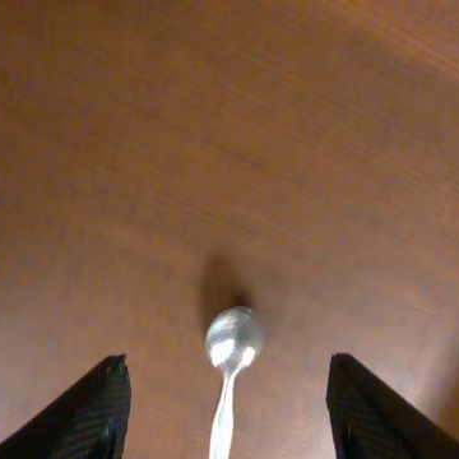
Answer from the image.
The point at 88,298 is 0 cm above the table.
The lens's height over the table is 19 cm.
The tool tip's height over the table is 11 cm.
